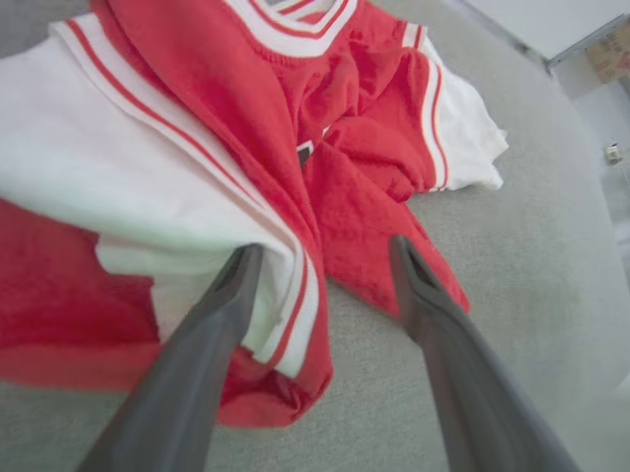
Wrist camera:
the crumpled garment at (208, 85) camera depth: 123 mm
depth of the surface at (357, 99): 193 mm
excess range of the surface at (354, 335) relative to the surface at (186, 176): 67 mm
